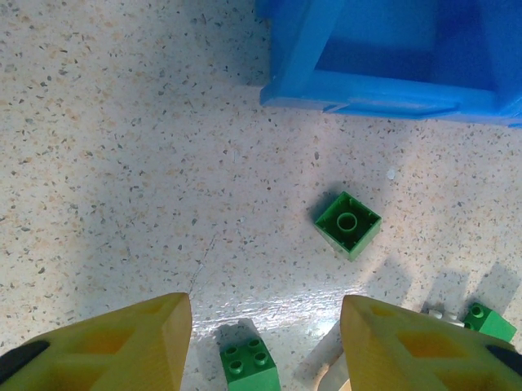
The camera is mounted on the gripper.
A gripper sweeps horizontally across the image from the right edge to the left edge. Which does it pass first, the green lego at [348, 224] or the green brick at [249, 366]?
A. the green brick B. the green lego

B

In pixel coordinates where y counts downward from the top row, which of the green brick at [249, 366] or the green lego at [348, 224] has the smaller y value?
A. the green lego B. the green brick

A

